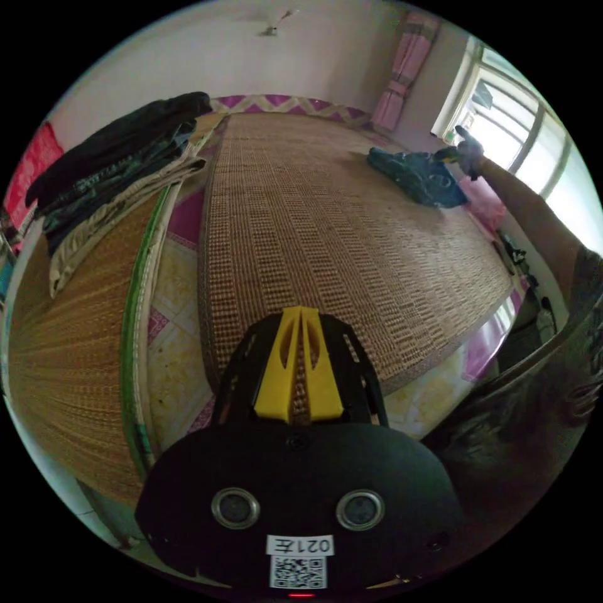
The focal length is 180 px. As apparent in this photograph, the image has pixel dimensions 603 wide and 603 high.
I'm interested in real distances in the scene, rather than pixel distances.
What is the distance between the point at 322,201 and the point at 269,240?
7.31 inches

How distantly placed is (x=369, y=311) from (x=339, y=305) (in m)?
0.048

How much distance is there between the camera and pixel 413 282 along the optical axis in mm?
304

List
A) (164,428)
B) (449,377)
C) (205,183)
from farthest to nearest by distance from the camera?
(205,183), (449,377), (164,428)

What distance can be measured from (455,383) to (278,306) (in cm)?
35.2

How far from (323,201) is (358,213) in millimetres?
86

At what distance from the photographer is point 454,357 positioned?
263 millimetres

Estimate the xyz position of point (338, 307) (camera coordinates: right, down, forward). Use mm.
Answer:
(50, 0, 248)

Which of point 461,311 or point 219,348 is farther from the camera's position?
point 461,311

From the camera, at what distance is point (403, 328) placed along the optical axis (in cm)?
25.4

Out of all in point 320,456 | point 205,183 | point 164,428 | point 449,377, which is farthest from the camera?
point 205,183

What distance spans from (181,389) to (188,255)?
0.224m

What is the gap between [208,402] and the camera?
0.185m

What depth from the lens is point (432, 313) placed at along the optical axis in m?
0.281

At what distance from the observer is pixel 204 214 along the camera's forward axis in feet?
0.931

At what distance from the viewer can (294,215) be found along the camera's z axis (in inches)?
12.71

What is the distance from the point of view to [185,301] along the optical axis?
23.7 centimetres

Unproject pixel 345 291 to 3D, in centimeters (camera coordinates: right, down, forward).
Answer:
(6.3, -2.4, 26.2)

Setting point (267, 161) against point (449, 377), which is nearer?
point (449, 377)

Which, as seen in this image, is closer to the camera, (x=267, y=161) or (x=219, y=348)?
(x=219, y=348)

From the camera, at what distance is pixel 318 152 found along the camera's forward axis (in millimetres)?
538

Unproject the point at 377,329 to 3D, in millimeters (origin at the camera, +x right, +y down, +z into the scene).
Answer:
(108, 32, 244)

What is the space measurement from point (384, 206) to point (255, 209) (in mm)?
345
